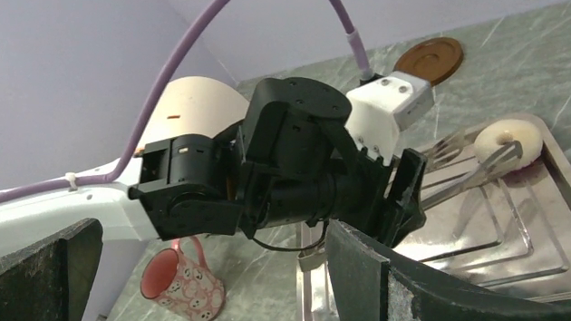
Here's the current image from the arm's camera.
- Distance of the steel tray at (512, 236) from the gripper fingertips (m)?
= 0.433
